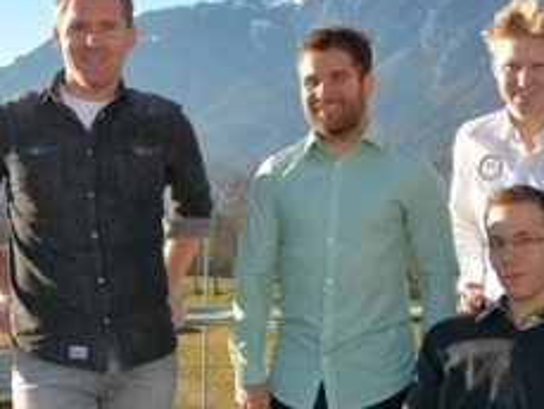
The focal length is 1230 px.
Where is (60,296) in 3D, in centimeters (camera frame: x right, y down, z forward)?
(-54, 24, 316)

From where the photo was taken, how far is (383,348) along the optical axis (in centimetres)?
331

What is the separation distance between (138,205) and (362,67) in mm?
704

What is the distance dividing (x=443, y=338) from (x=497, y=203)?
0.36 meters

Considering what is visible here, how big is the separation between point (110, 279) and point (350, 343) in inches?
26.1

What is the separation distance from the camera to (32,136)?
126 inches

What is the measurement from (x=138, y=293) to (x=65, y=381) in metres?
0.30

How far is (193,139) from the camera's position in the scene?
3373 mm

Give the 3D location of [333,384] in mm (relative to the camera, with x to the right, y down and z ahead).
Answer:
(165, 481, 3278)

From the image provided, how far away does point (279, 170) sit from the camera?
135 inches

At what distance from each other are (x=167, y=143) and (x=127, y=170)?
0.15 metres

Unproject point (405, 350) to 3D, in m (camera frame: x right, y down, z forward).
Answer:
(0.36, 0.40, 3.36)

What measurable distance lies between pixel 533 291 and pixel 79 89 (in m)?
1.28

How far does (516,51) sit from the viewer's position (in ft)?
10.9

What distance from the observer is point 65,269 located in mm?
3167

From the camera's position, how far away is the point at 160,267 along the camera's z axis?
3329 mm

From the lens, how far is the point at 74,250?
3164mm

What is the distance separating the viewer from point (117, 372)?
3180mm
